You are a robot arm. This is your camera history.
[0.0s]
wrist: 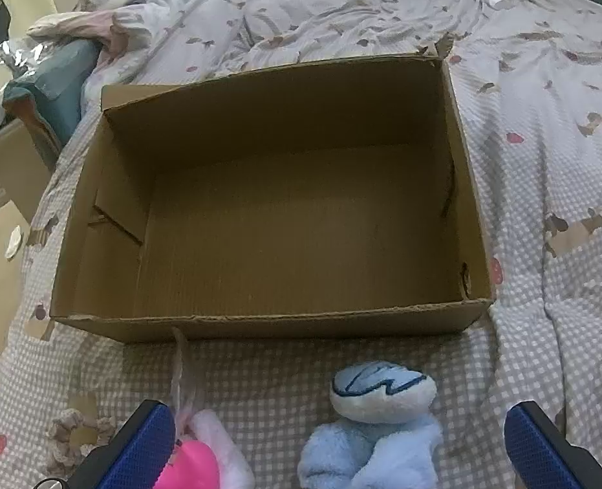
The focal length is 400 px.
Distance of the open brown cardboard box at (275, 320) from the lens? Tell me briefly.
207 millimetres.
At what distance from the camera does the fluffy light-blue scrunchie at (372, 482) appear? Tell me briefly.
Around 149 millimetres.
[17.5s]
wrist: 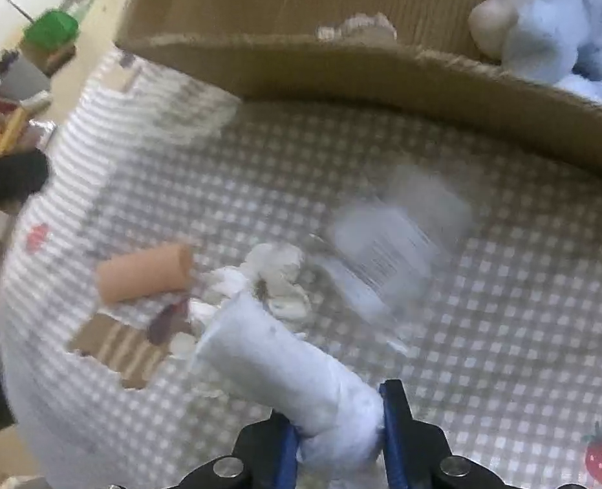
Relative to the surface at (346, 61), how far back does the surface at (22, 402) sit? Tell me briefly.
86 millimetres behind.
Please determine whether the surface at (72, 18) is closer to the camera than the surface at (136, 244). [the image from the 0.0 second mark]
No.
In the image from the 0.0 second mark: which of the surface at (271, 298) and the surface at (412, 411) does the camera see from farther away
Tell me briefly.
The surface at (271, 298), by depth.
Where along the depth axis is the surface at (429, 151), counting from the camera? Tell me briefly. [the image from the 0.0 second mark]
That's 340 millimetres.
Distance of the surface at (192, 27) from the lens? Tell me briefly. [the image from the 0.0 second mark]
I'd estimate 859 millimetres.
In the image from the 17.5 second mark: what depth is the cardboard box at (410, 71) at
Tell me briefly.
Depth: 99 millimetres.
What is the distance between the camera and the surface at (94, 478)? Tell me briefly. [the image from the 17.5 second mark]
About 160 millimetres from the camera.
